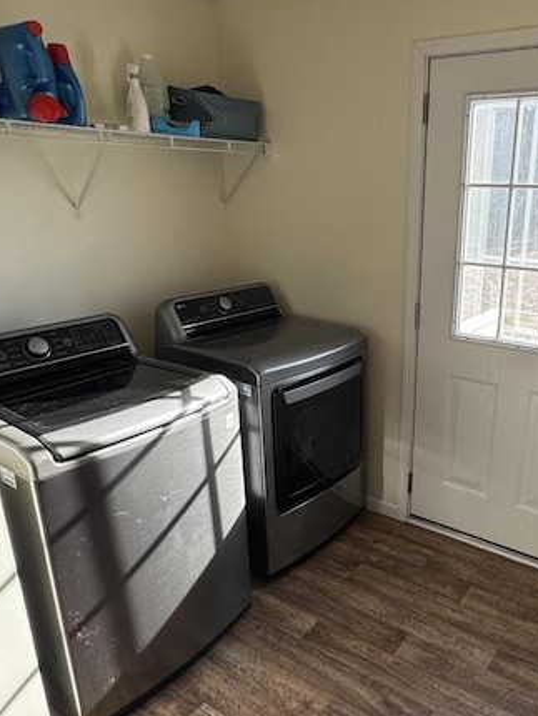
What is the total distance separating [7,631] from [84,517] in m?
0.32

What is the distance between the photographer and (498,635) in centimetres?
187

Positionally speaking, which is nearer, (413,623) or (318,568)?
(413,623)

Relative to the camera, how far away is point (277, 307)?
2714mm

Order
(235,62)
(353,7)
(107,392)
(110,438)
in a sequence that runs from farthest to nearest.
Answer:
1. (235,62)
2. (353,7)
3. (107,392)
4. (110,438)

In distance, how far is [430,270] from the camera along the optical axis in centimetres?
220

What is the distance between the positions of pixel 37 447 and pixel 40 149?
1.23 metres

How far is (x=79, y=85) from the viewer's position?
1991mm

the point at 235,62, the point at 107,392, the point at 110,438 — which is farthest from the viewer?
the point at 235,62

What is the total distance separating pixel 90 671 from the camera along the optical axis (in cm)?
166

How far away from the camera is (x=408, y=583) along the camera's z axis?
2.18m

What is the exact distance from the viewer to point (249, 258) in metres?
2.86

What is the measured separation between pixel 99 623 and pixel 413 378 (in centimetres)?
146

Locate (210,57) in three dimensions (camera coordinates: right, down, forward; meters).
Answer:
(-0.23, -1.37, 2.70)

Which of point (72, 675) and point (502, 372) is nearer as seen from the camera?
point (72, 675)

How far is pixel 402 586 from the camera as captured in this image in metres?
2.17

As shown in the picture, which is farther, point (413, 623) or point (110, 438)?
point (413, 623)

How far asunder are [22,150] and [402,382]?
5.45 feet

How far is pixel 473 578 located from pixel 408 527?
43 centimetres

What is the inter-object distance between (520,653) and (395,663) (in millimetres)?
437

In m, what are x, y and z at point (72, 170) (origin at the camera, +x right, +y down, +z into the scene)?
(-0.70, -0.70, 2.32)

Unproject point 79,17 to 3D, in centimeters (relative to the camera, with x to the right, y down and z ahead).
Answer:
(-66, -124, 226)

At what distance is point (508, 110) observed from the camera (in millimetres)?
1881
